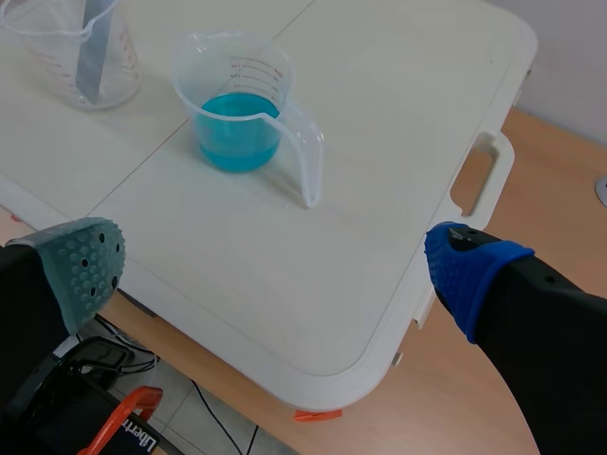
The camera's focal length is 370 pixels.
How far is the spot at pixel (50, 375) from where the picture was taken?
44.0 centimetres

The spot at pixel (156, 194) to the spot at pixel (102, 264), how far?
24.5 centimetres

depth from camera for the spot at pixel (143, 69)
38.8 centimetres

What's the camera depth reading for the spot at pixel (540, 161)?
62.2 centimetres

